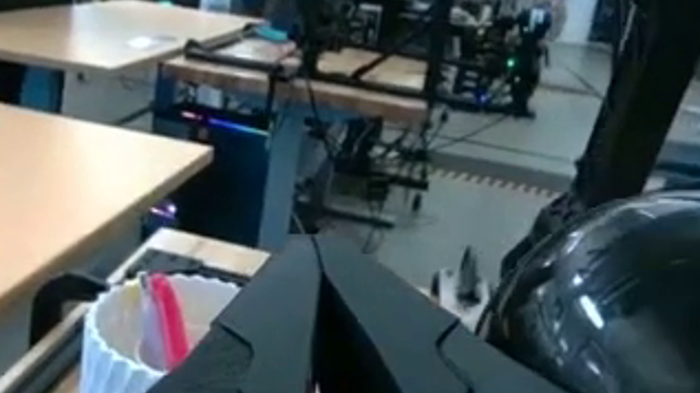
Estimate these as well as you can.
The spot at pixel (361, 325) appears at a camera distance of 7.9 centimetres.
The vector from the spot at pixel (221, 374) to the spot at pixel (69, 199) has a length of 86.2 centimetres.
The distance from the spot at pixel (314, 301) to the spot at pixel (433, 213) is 342.3 centimetres.
From the lens, the spot at pixel (221, 374) is about 6.4 centimetres away.
Seen from the camera, the spot at pixel (433, 213) lies at a depth of 348.3 centimetres.
Along the camera's viewing axis, the spot at pixel (69, 199) is 85.7 centimetres out.
The distance from the camera to the spot at pixel (314, 301) is 8.2 centimetres.
